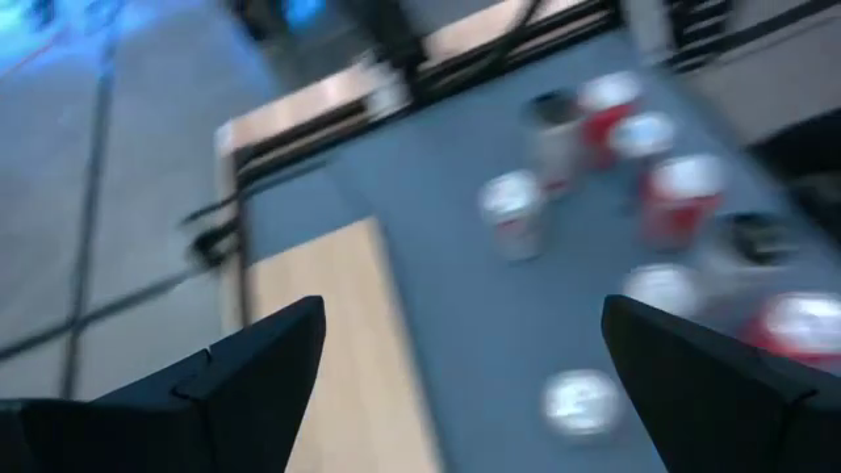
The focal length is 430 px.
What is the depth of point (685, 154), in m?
0.599
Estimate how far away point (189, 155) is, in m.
2.074
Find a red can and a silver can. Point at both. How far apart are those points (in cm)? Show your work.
Red can: pixel (685, 181), depth ≈ 45.0 cm
Silver can: pixel (582, 396), depth ≈ 37.3 cm
Offset in the image plane ≈ 24.3 cm
Depth offset = 45.0 - 37.3 = 7.7 cm
Straight-line distance = sqrt(offset in the image plane^2 + depth offset^2) = sqrt(24.3^2 + 7.7^2) = 25.5 cm
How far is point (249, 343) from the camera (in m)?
0.077
